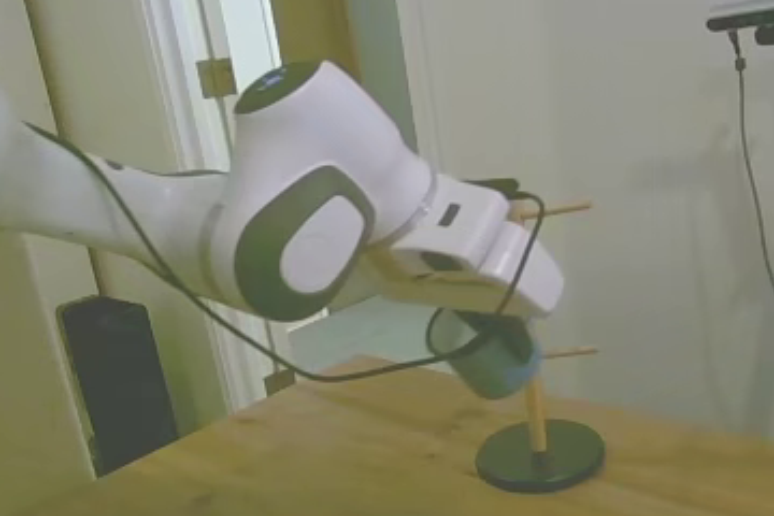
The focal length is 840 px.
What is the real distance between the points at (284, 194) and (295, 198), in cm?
0.8
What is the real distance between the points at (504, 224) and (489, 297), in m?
0.068
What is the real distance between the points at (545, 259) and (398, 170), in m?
0.130
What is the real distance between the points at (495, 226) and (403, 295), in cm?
16.2
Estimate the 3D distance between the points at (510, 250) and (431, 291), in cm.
11.3
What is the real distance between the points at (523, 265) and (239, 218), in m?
0.208
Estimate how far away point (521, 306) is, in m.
0.655
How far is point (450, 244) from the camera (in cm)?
60.8
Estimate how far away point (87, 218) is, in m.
0.568
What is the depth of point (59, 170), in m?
0.547
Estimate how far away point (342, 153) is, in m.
0.571
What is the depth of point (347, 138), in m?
0.570
